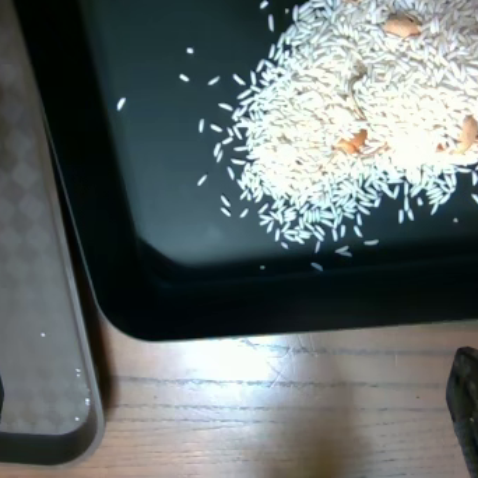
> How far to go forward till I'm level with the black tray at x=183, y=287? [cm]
roughly 13.8 centimeters
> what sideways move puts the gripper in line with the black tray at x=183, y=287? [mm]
left by 18 millimeters
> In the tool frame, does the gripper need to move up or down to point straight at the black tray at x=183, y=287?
down
